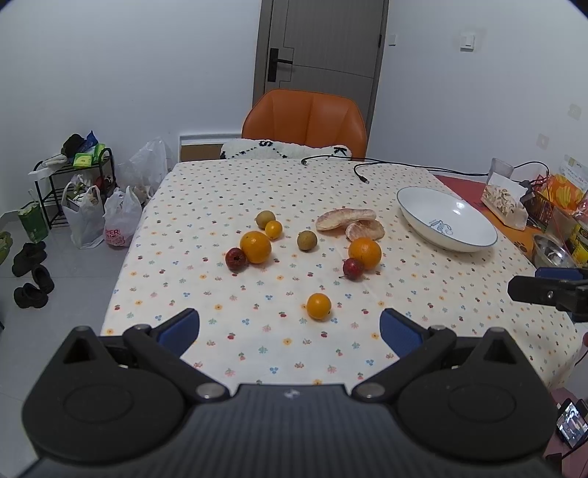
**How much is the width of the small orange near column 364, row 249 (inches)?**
1.7 inches

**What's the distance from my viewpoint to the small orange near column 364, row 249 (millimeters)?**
329 millimeters

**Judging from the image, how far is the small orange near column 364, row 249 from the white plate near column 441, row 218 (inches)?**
10.6 inches

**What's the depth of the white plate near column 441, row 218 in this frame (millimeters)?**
487 millimeters

